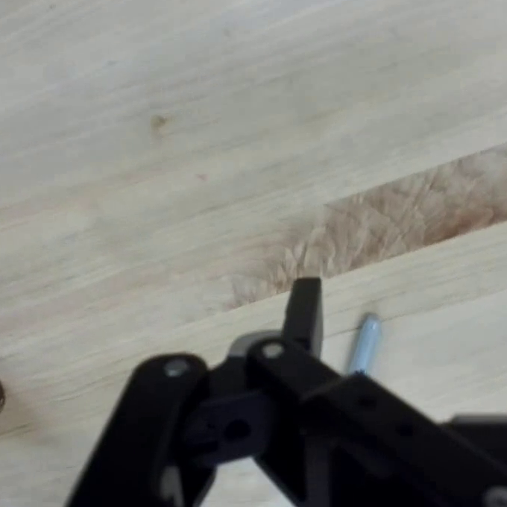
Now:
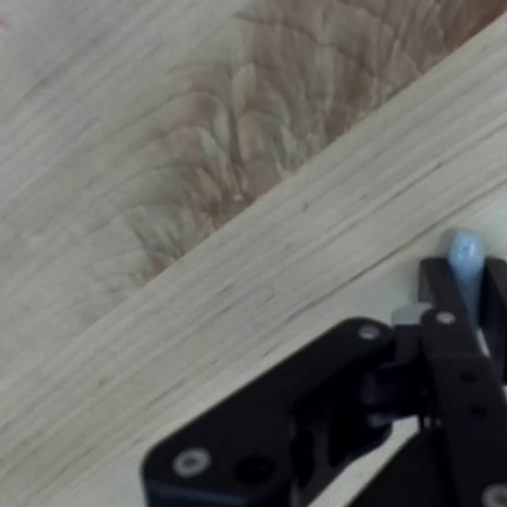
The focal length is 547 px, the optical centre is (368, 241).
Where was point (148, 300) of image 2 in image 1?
[227, 318]
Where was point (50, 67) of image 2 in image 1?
[219, 202]
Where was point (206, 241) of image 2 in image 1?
[269, 298]
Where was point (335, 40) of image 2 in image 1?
[370, 227]
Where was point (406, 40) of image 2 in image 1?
[405, 236]
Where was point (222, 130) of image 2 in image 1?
[298, 251]
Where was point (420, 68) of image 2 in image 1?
[407, 249]
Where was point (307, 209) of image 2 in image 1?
[328, 296]
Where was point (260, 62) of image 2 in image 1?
[329, 227]
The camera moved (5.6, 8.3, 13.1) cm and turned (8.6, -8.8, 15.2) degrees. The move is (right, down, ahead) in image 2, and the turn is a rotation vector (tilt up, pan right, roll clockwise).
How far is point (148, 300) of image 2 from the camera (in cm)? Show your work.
Match in image 1: (227, 318)
Lens distortion: small
Corrected for the turn = (227, 318) rotated by (-8.6, 8.8, -15.2) degrees = (346, 425)
Parallax in x = 346 − 148 = 198 px
Pixels from centre = 346 − 368 = -22 px
Depth = (focal length × move right − pixels from centre × move ahead) ÷ parallax = (547 × 5.6 − (-22) × 13.1) ÷ 198 = (3063.2 − (-288.2)) ÷ 198 = 3351.4 ÷ 198 = 16.9 cm
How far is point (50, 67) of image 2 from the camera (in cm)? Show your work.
Match in image 1: (219, 202)
Lens distortion: small
Corrected for the turn = (219, 202) rotated by (-8.6, 8.8, -15.2) degrees = (311, 312)
Parallax in x = 311 − 50 = 261 px
Pixels from centre = 311 − 368 = -57 px
Depth = (focal length × move right − pixels from centre × move ahead) ÷ parallax = (547 × 5.6 − (-57) × 13.1) ÷ 261 = (3063.2 − (-746.7)) ÷ 261 = 3809.9 ÷ 261 = 14.6 cm
